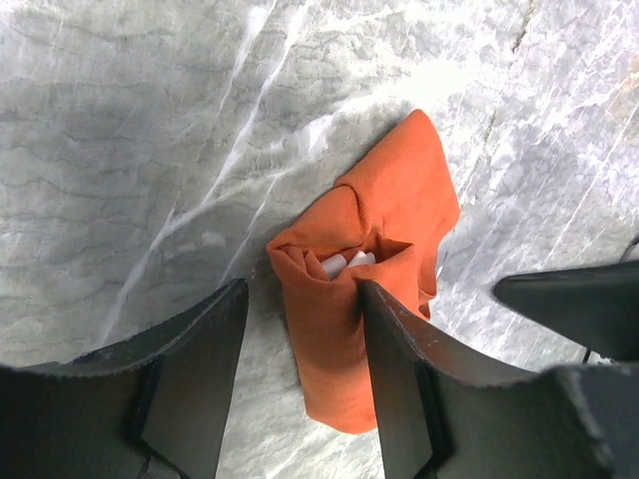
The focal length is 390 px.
(1) Roughly how far is the spot at (89, 290) from the spot at (337, 452) in the actual scene (metres)? Reply in plain English.
Solution: The direct distance between the spot at (89, 290) and the spot at (337, 452) works out to 0.177 m.
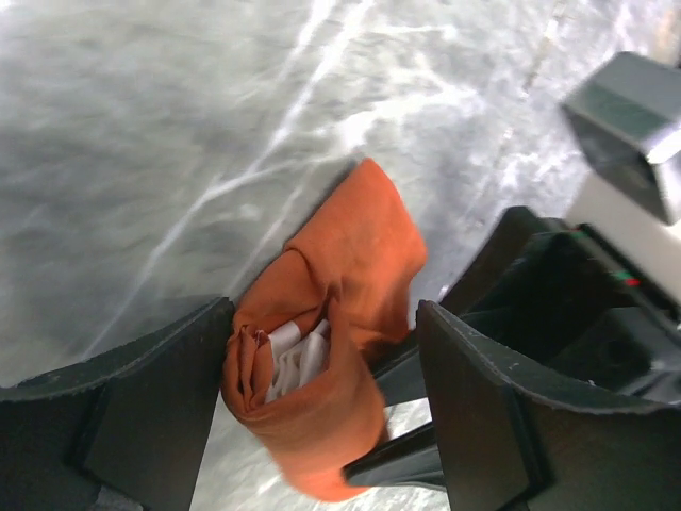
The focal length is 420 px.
(2) Roughly how far is the spot at (192, 44) from the spot at (372, 258) in the actual scene (metres)? Reply in plain English.
Solution: The direct distance between the spot at (192, 44) and the spot at (372, 258) works out to 0.105 m.
